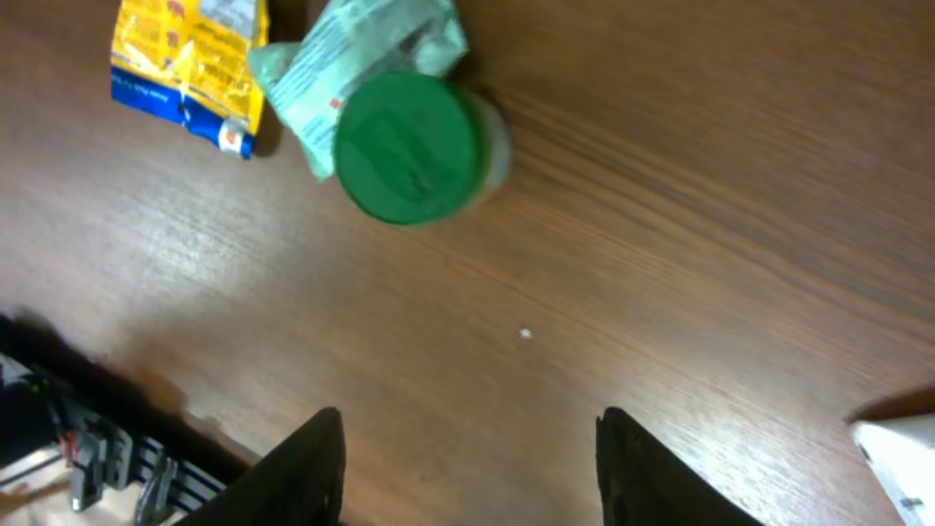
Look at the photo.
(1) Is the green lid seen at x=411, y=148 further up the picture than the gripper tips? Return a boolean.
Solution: true
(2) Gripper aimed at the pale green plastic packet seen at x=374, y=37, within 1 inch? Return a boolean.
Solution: false
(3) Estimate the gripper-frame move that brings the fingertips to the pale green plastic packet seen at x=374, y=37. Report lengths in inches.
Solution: left by 1.8 inches, then up by 3.0 inches, then forward by 7.6 inches
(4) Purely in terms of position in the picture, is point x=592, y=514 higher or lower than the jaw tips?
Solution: lower
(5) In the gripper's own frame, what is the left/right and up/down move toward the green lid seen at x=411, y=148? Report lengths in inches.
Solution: left by 0.9 inches, then up by 1.2 inches
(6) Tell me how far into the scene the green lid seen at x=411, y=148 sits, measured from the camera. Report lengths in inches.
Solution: 8.0 inches
